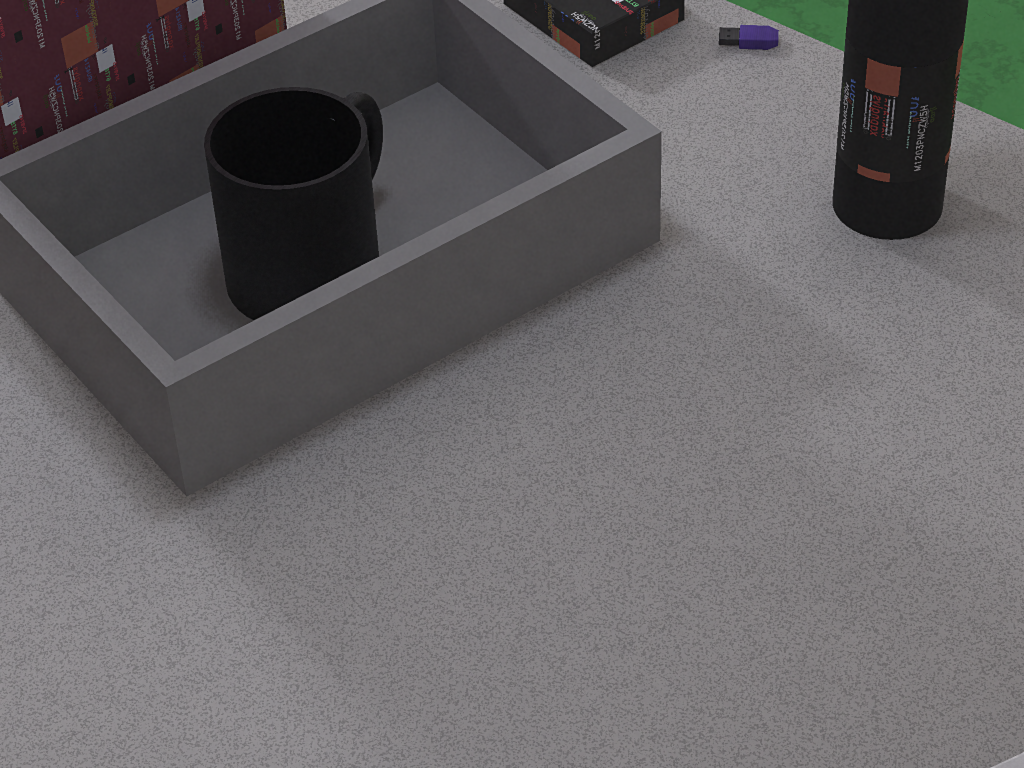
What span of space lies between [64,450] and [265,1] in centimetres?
29.9

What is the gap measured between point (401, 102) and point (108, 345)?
29.5 cm

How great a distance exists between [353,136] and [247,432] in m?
0.172

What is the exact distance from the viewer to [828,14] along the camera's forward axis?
258.8 centimetres

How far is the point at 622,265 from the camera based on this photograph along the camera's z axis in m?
1.271

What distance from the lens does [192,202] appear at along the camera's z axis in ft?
4.315

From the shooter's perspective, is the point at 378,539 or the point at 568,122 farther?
the point at 568,122

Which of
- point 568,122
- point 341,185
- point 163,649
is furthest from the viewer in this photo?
point 568,122

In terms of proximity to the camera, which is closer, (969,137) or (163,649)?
(163,649)

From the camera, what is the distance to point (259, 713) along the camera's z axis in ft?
3.491

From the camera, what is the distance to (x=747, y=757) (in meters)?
1.038

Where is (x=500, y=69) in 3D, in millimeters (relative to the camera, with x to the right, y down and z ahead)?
(-6, -174, 1317)

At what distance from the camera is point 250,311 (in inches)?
48.88

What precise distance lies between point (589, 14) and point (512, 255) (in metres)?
0.238

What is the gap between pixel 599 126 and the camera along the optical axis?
4.122 feet

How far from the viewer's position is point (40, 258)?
1180 millimetres

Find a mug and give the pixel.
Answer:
(300, 219)

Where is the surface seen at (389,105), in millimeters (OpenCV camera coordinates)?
(-71, -161, 1372)
